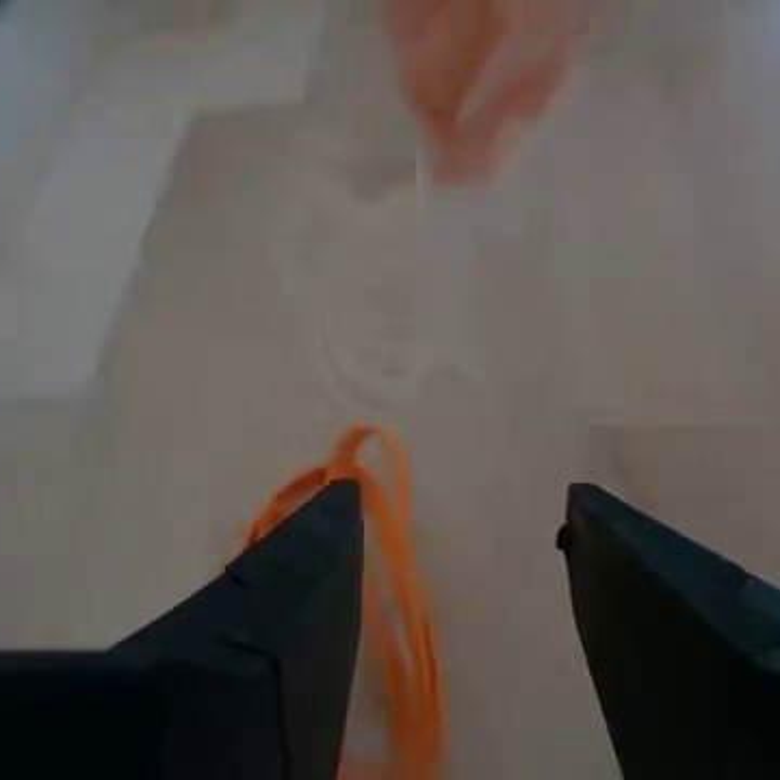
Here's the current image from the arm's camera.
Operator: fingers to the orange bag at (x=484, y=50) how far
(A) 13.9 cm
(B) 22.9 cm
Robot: B
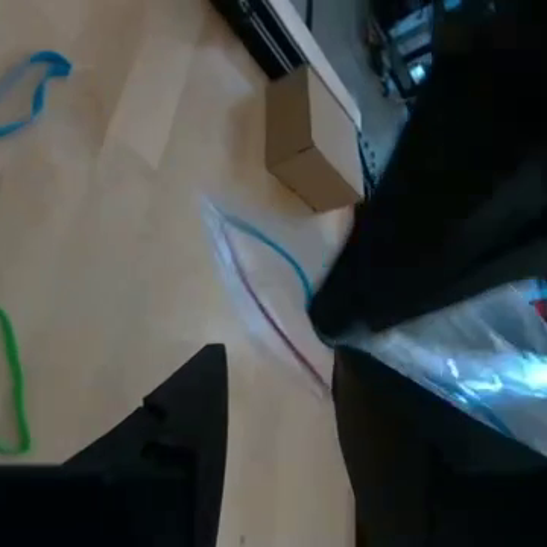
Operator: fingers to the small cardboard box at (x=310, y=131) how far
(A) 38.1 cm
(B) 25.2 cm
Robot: A
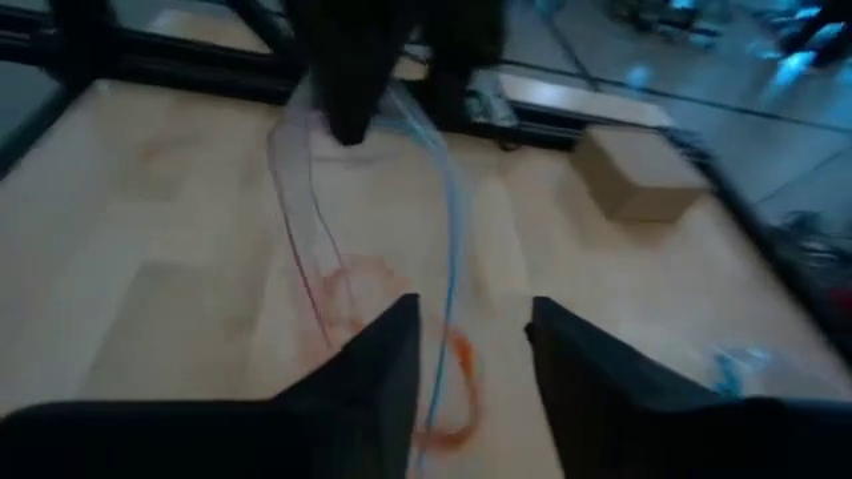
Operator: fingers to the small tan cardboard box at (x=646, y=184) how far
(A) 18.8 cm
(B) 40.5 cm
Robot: B
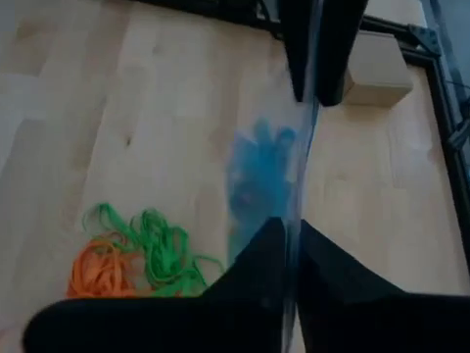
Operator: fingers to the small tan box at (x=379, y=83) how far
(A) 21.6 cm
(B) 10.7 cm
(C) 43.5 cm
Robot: C
